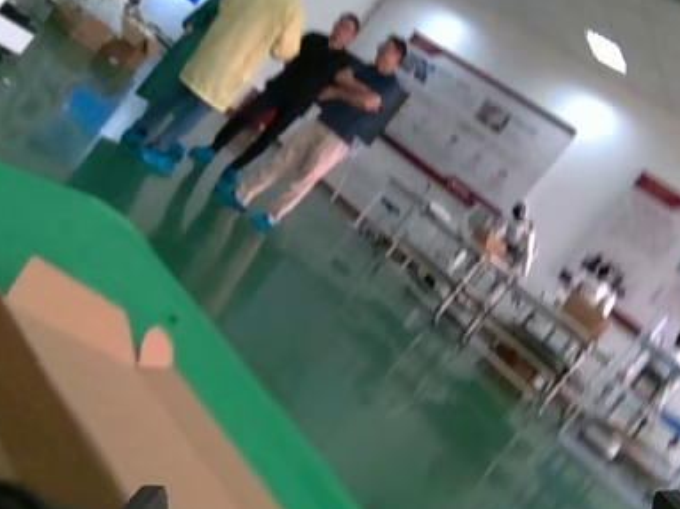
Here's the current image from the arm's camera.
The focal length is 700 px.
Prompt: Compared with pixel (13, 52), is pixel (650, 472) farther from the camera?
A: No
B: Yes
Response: B

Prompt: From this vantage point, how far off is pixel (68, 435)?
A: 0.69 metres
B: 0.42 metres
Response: B

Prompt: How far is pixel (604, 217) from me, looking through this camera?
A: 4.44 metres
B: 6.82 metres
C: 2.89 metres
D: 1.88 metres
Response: A

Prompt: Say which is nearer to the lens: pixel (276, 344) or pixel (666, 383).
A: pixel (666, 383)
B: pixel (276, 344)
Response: B

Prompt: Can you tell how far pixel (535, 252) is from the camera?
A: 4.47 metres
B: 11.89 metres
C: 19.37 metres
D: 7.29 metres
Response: A

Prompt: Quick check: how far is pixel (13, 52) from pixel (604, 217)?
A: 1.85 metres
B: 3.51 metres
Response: B

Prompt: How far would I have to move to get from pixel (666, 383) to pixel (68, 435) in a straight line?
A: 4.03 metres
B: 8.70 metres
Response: A

